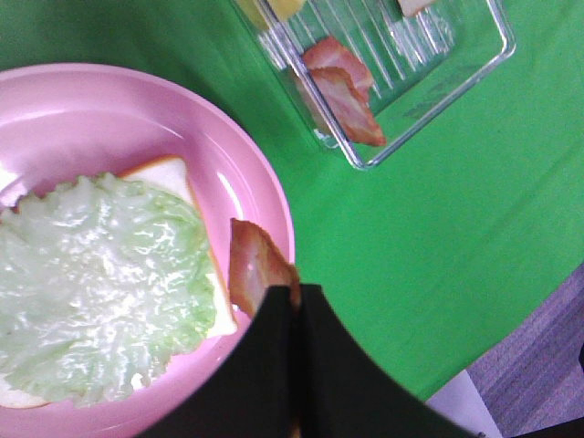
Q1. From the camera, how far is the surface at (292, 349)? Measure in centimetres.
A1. 10.0 cm

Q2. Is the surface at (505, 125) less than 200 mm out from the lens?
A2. no

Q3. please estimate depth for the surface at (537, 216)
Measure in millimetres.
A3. 380 mm

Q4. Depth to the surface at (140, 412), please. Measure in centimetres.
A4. 25.1 cm

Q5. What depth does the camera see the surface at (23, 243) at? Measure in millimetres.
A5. 206 mm

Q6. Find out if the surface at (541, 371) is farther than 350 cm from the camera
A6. no

